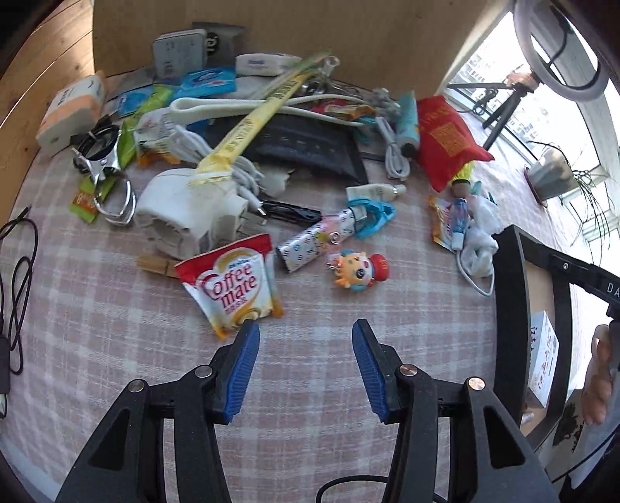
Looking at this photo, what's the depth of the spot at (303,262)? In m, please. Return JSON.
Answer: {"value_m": 0.171}
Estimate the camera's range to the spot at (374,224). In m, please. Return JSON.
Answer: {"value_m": 0.190}
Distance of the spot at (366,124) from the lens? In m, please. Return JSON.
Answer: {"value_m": 0.214}
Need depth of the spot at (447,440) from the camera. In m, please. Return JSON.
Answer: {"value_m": 0.164}
